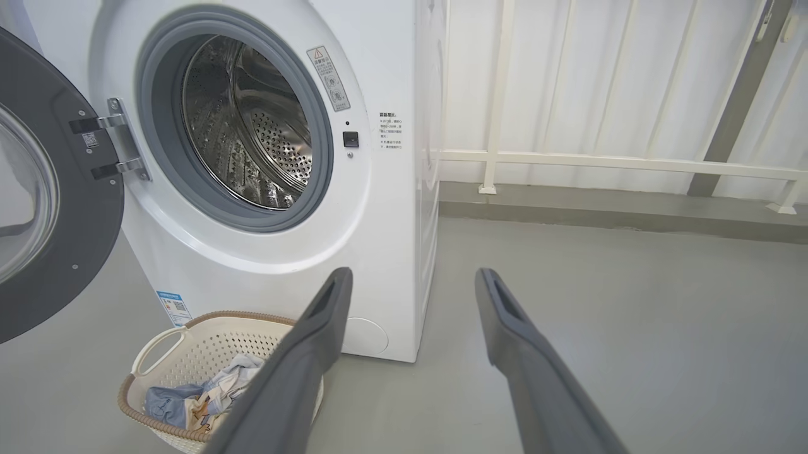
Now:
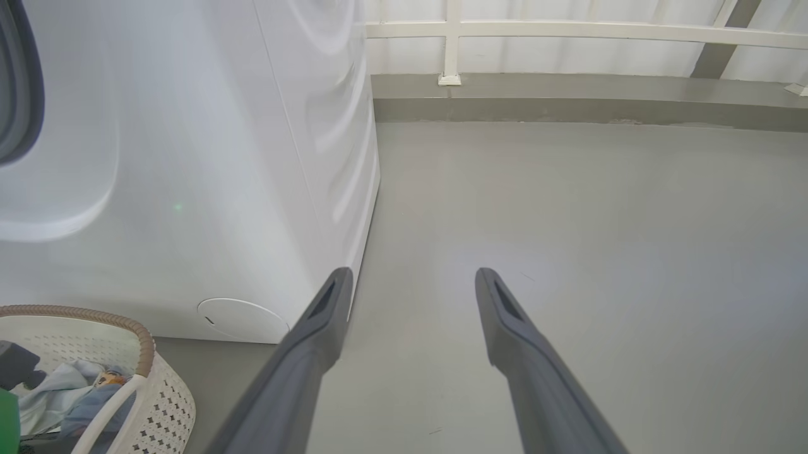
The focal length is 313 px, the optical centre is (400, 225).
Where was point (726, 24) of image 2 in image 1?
[704, 158]
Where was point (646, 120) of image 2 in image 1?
[647, 228]
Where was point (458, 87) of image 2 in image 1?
[494, 196]
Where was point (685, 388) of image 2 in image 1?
[653, 416]
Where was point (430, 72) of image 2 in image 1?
[472, 181]
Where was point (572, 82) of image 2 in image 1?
[585, 196]
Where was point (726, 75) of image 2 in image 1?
[718, 193]
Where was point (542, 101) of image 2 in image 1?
[560, 209]
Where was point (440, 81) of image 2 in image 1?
[481, 190]
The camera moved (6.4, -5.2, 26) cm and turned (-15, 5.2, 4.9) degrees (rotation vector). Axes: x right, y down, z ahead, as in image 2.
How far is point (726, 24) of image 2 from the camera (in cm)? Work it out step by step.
Same point in image 1: (704, 158)
Lens distortion: too large to triangulate
Depth ≈ 80.8 cm
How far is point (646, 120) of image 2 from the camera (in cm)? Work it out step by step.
Same point in image 1: (647, 228)
Lens distortion: too large to triangulate
Depth ≈ 88.5 cm
